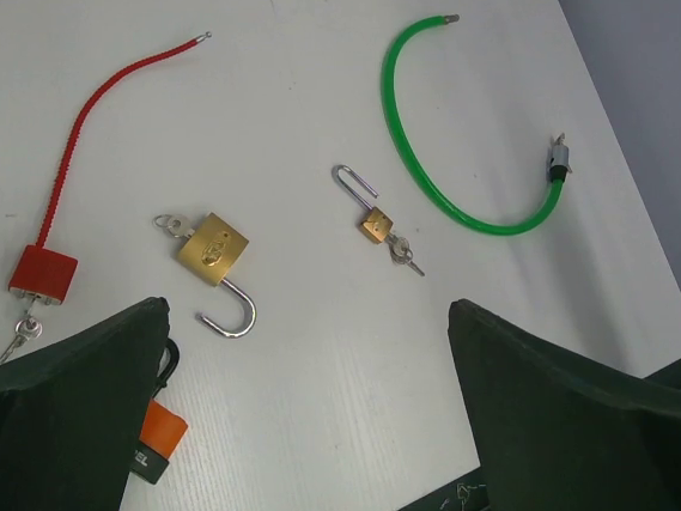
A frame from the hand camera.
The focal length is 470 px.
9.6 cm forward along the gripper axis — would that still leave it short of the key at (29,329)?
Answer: no
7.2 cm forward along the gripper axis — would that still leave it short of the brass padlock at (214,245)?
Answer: yes
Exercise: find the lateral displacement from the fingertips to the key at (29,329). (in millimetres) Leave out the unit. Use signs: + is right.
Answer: -187
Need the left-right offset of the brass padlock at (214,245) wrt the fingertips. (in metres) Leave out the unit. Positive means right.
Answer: -0.076
